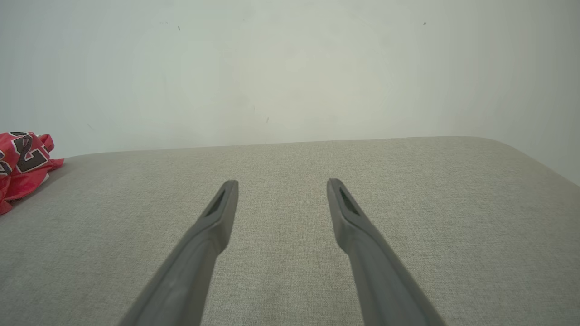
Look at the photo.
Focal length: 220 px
Length of the straight line joining the spot at pixel (431, 196) and the spot at pixel (384, 182)? Report lengths in centimeters. Roughly is fine.
6 cm

Length of the straight line joining the spot at pixel (481, 246) and the spot at pixel (59, 294)? Report lengths in centimeters. Roughly is fine.
41 cm

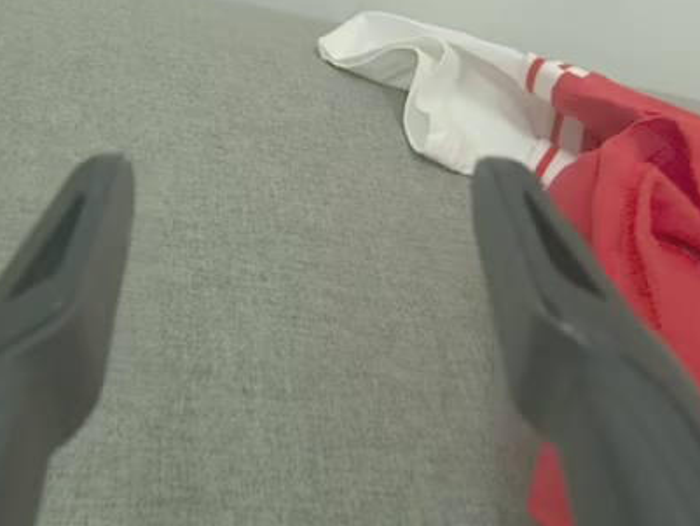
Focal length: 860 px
Length of the straight line joining the spot at pixel (594, 455) and the spot at pixel (257, 504)? Report lengths in centimeters. Roughly is fine.
14 cm

Length of the straight line joining the spot at pixel (447, 89) and the spot at pixel (0, 353)? Report lengths in centimeters. Roughly is fine.
30 cm

